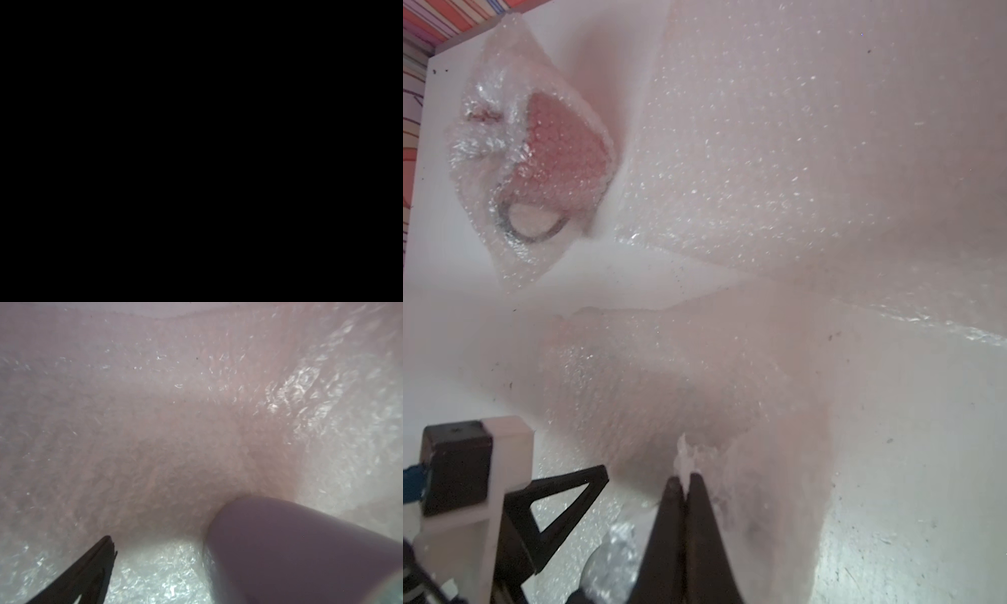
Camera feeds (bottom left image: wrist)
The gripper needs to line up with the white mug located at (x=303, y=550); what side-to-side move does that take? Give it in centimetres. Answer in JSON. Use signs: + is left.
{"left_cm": -5.0}

